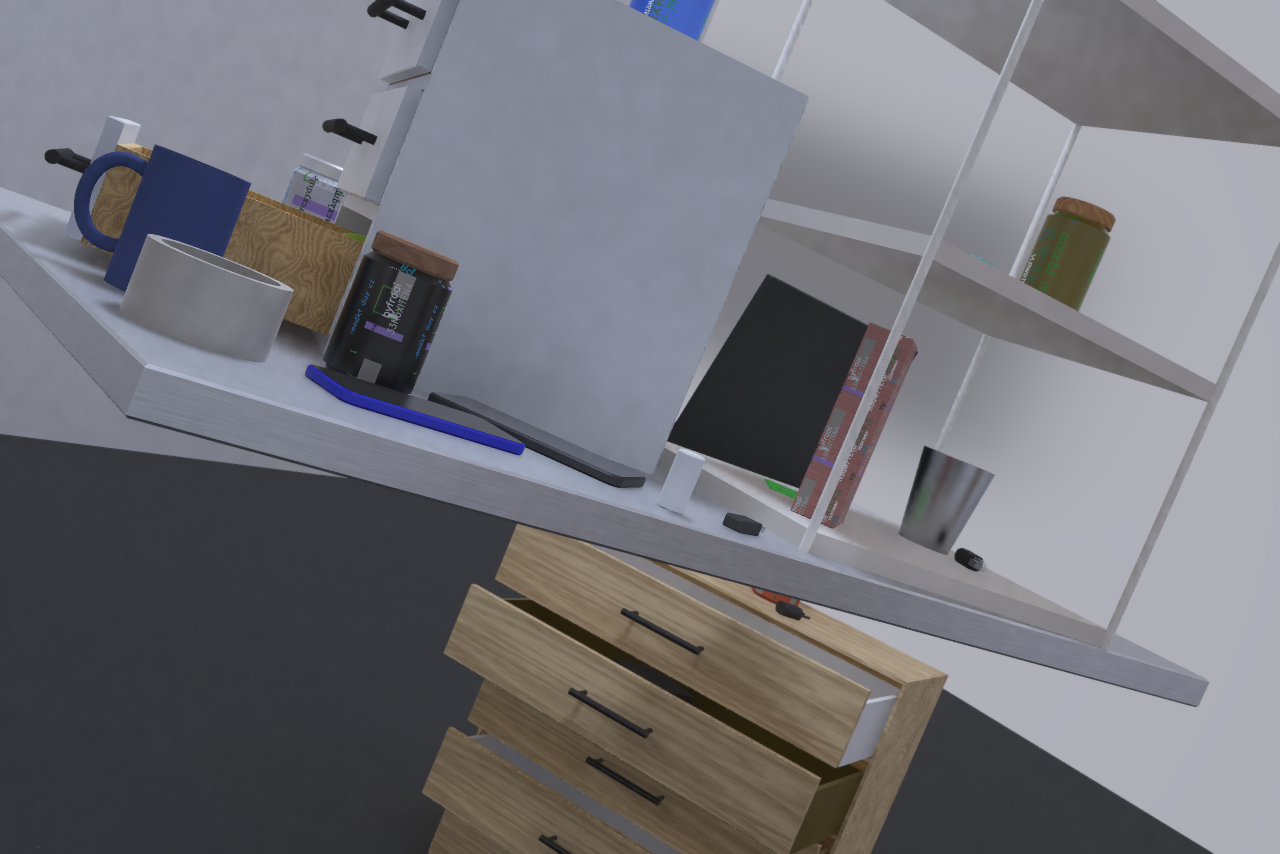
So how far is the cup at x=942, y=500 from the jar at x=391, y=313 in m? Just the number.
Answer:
0.62
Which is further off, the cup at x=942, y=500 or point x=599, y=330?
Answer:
cup at x=942, y=500
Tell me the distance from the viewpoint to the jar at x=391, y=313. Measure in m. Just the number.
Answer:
0.92
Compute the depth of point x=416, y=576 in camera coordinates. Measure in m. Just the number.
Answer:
4.32
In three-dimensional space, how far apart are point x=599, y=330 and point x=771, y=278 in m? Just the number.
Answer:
0.29
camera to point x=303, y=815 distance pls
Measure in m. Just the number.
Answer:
2.39
